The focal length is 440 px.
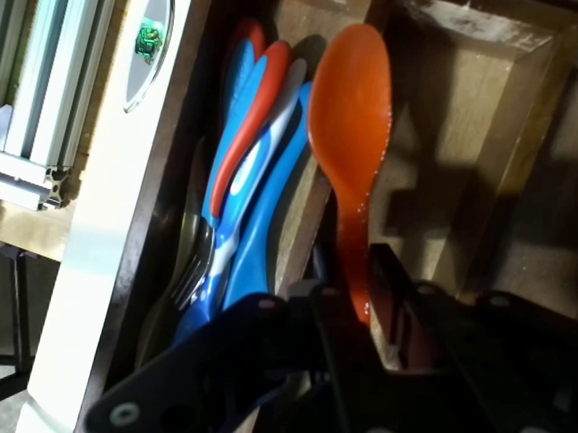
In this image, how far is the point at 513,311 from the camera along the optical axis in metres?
0.118

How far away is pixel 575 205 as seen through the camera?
0.217 metres

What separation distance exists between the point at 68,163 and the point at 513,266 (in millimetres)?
333

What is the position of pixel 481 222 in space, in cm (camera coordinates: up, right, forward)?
(-0.3, 8.1, 18.8)

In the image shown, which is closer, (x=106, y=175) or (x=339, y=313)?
(x=339, y=313)

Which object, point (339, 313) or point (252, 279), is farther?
point (252, 279)

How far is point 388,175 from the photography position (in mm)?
218

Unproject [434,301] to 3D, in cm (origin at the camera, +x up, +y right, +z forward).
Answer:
(-2.3, 4.0, 12.3)

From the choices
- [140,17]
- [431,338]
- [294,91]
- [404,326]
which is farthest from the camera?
[140,17]

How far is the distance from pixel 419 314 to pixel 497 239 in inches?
3.39

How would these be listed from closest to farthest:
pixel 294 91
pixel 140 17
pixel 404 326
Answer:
1. pixel 404 326
2. pixel 294 91
3. pixel 140 17

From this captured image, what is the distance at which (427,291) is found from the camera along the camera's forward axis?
0.130 meters

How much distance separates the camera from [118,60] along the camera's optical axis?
0.308 metres

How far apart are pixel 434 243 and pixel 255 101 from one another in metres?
0.111

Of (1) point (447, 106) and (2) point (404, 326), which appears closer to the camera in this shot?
(2) point (404, 326)

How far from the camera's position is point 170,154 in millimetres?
187

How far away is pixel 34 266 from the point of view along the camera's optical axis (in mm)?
1146

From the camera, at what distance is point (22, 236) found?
38.5 centimetres

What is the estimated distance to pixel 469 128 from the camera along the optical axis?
214 millimetres

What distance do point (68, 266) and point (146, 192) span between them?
0.573 feet

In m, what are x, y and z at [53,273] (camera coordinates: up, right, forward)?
(-0.158, -0.646, 1.192)

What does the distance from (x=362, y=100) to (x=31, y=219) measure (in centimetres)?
34.3

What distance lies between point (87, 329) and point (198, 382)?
0.252m
